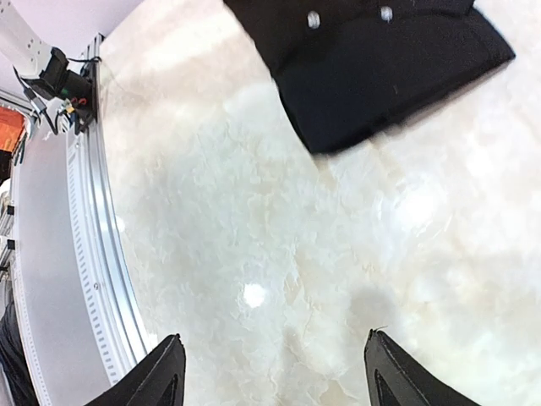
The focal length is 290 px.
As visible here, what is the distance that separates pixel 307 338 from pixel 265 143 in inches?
7.41

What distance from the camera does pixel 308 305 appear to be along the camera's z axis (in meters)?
0.236

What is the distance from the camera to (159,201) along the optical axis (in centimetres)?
33.2

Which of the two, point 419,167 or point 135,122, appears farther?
point 135,122

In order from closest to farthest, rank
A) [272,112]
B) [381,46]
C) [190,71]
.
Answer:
1. [381,46]
2. [272,112]
3. [190,71]

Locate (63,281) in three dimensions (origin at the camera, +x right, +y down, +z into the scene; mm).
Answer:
(-372, 142, 411)

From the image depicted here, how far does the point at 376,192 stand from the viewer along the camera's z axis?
0.755ft

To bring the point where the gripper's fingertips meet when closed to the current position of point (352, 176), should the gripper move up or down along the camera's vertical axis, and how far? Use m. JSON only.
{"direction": "up", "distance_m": 0.075}

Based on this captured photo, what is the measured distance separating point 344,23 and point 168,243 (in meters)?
0.304

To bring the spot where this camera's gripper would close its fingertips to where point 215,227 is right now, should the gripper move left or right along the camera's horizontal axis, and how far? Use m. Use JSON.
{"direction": "left", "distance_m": 0.058}

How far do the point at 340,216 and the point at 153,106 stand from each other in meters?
0.303

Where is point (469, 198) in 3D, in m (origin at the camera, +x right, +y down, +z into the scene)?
(0.160, -0.003, 0.196)

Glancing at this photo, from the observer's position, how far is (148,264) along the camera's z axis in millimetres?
322

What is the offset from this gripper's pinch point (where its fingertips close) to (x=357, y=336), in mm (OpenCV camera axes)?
(69, 58, 121)

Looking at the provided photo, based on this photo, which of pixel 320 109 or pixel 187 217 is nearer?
pixel 320 109

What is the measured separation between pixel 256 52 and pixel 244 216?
19.5 centimetres

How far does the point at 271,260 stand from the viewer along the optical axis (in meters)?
0.258

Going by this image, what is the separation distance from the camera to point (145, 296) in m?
0.316

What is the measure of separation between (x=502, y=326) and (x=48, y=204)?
2.421 ft

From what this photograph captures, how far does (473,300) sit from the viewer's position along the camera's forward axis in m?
0.180

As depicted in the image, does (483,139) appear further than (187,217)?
No

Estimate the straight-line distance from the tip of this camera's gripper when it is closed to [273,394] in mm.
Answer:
189

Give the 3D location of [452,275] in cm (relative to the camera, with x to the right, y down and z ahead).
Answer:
(14.2, 5.8, 19.2)

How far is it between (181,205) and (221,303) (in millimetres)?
119

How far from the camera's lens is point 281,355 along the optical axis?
236 millimetres

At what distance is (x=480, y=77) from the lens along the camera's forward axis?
20.1cm

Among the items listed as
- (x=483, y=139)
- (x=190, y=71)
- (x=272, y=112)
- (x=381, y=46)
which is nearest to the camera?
(x=483, y=139)
